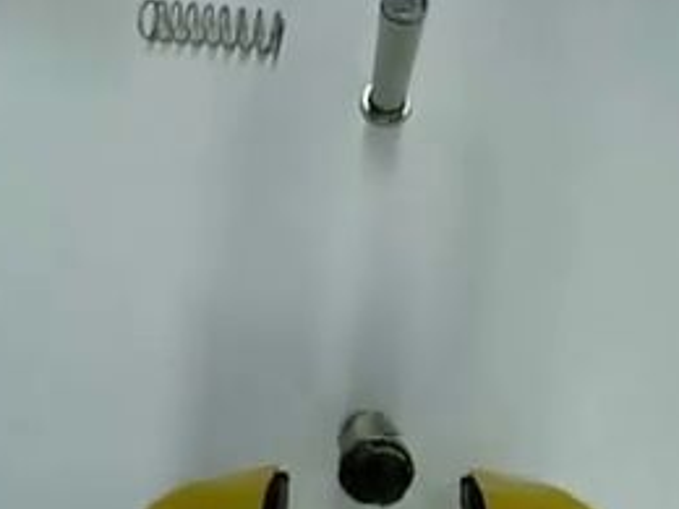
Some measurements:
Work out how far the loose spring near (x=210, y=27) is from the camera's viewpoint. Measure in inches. 7.4 inches.
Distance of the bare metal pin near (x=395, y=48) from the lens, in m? 0.142 meters.
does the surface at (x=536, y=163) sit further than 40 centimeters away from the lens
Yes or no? No.
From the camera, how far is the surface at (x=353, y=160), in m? 0.177 meters.
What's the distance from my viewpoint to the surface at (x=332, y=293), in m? 0.169 meters.
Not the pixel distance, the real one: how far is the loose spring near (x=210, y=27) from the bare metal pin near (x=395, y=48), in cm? 8.2 centimeters.
